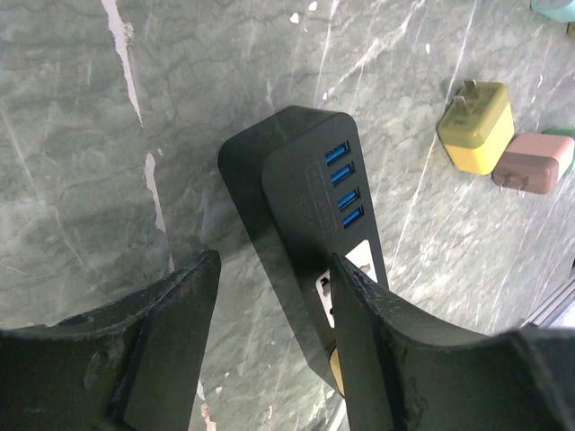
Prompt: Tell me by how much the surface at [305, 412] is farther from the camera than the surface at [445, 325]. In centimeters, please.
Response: 15.3 centimetres

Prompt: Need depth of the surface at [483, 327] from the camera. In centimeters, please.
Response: 38.7 centimetres

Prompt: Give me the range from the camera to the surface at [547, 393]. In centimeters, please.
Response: 3.2 centimetres

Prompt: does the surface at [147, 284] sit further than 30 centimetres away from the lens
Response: no

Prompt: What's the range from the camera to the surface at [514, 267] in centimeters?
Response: 38.6 centimetres

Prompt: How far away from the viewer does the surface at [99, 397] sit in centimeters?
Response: 6.4 centimetres

